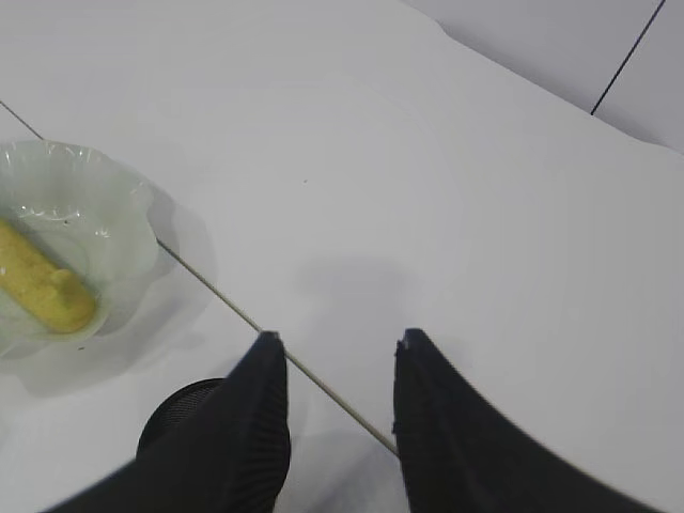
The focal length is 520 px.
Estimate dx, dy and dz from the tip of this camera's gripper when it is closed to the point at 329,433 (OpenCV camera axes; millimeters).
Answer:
(-10, 123, 275)

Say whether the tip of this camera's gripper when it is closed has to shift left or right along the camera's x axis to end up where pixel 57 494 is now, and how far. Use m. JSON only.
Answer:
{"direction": "left", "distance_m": 0.184}

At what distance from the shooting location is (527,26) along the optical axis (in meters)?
0.771

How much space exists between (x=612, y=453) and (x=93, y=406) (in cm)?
39.8

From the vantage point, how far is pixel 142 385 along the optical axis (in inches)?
15.58

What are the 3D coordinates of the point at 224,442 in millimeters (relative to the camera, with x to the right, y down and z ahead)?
(-17, 29, 75)

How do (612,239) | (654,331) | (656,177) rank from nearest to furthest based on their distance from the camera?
(654,331) → (612,239) → (656,177)

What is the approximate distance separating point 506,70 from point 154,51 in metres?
0.497

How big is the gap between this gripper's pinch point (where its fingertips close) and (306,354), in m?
0.320

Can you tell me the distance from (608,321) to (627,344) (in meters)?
0.026

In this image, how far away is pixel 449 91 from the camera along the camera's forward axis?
0.727 m

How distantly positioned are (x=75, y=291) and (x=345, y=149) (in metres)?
0.346

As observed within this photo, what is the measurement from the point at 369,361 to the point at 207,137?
1.024 ft

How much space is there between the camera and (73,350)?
0.403m

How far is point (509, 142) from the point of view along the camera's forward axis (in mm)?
669

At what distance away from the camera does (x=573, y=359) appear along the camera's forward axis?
18.52 inches

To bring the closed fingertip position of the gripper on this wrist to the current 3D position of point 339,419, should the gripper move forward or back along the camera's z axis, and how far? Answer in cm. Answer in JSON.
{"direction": "forward", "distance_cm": 28.2}

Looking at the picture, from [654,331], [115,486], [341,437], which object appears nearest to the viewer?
[115,486]

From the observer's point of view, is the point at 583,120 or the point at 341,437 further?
the point at 583,120

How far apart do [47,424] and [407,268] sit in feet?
1.041

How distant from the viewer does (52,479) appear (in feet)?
1.138

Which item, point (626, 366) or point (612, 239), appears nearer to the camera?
point (626, 366)

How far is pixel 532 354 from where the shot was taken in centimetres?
46.7

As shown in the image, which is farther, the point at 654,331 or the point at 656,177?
the point at 656,177

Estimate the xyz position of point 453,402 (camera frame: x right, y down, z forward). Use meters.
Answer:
(0.018, 0.027, 0.086)

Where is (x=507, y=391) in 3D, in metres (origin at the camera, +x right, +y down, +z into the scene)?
(0.136, 0.130, 0.439)

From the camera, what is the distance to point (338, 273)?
0.490 metres
